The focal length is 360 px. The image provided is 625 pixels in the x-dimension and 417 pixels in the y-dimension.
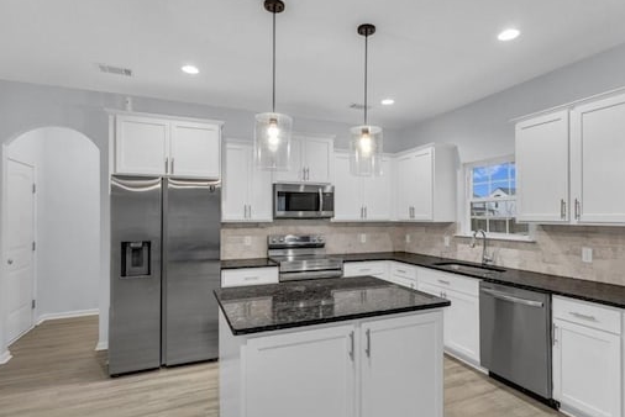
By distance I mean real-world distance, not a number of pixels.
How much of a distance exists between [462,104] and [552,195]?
1.81m

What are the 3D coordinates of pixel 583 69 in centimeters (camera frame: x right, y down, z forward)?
(229, -117, 294)

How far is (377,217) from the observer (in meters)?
4.94

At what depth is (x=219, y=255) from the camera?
12.4 feet

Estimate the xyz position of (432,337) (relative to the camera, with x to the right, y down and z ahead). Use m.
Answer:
(0.73, 0.78, 2.13)

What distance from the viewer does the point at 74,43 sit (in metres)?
2.94

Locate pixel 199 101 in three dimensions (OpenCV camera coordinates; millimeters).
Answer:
(-1289, -1230, 4324)

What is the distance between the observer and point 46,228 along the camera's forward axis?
5.29 m

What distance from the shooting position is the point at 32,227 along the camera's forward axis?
500 cm

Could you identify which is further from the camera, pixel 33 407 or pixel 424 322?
pixel 33 407

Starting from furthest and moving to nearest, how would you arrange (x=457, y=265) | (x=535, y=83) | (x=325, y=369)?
(x=457, y=265)
(x=535, y=83)
(x=325, y=369)

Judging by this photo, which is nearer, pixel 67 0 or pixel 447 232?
pixel 67 0

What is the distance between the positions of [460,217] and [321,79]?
2302mm

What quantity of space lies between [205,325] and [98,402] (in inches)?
41.3

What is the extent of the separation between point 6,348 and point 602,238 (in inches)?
226

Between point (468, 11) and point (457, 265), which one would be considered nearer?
point (468, 11)

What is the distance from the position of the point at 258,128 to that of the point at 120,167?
78.3 inches

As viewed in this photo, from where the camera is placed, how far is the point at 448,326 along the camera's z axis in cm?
360

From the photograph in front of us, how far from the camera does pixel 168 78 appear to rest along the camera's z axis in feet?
11.9

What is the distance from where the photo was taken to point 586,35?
2.55 meters

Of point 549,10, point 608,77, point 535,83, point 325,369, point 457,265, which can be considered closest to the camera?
point 325,369

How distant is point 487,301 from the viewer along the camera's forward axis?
3.08 m

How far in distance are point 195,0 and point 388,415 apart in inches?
108
